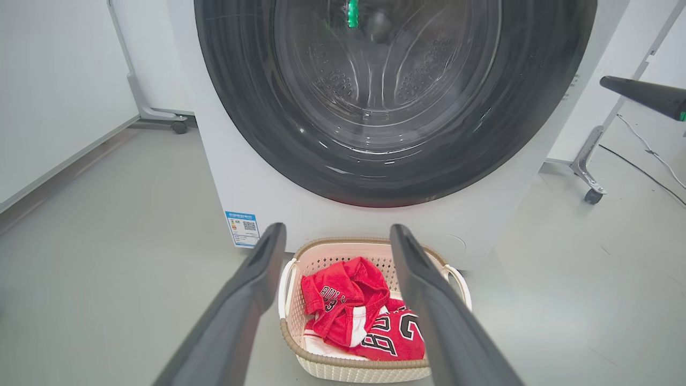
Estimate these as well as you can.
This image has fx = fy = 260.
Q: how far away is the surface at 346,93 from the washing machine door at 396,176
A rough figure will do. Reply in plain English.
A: Looks like 15 centimetres.
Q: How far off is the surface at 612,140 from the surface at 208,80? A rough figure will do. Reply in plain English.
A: My estimate is 188 centimetres.
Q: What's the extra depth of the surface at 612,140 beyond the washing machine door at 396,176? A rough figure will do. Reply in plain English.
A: The gap is 92 centimetres.
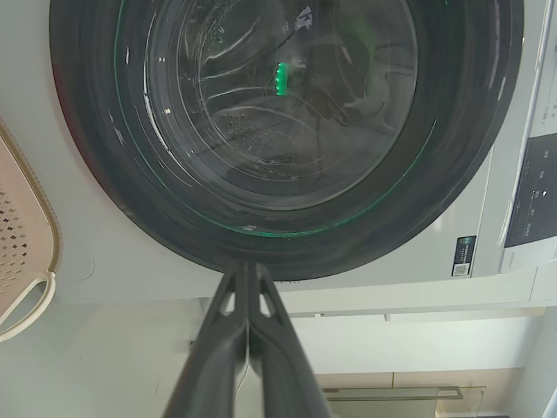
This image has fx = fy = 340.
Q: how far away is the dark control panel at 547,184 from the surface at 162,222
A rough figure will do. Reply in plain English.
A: Looks like 40 centimetres.
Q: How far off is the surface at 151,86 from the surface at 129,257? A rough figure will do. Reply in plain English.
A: My estimate is 24 centimetres.
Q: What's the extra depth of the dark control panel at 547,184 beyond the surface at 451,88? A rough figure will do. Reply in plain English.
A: The gap is 6 centimetres.
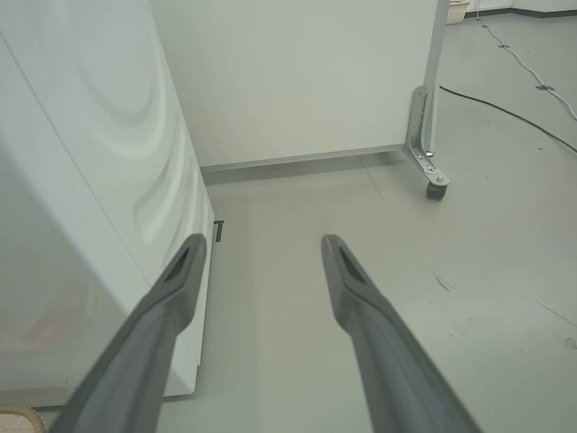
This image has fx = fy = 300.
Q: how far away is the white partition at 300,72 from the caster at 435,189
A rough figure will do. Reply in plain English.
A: Looks like 40 centimetres.
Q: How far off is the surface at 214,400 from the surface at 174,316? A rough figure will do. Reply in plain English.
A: My estimate is 42 centimetres.
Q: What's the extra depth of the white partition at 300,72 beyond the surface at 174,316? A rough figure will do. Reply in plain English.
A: The gap is 58 centimetres.
